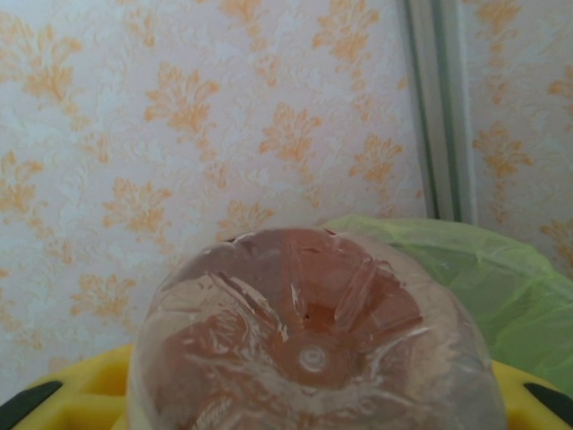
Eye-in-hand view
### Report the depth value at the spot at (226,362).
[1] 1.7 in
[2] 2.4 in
[2] 2.4 in

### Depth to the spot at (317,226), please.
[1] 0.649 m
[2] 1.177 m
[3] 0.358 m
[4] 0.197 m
[3] 0.358 m

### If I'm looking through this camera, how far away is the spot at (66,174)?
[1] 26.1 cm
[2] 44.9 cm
[1] 26.1 cm

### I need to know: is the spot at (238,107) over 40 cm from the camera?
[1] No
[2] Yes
[1] No

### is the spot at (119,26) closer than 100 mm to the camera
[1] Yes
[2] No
[2] No

